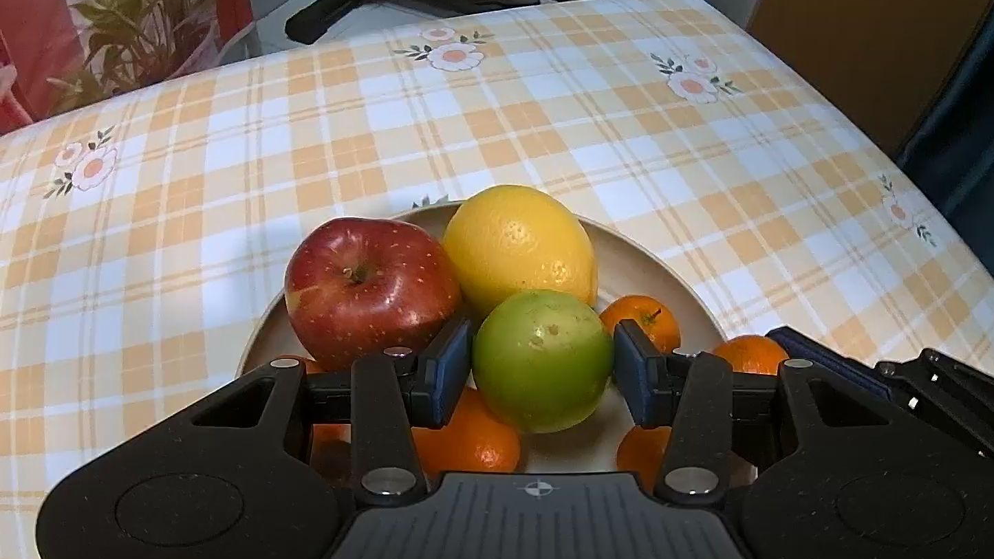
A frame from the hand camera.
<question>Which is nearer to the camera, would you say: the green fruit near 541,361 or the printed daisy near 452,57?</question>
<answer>The green fruit, by the look of it.</answer>
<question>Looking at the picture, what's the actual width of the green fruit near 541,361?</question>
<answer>I'd put it at 3.9cm.</answer>
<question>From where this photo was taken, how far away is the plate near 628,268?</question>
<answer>Looks like 22.3cm.</answer>
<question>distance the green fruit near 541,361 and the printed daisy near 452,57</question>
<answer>Looks like 26.7cm.</answer>
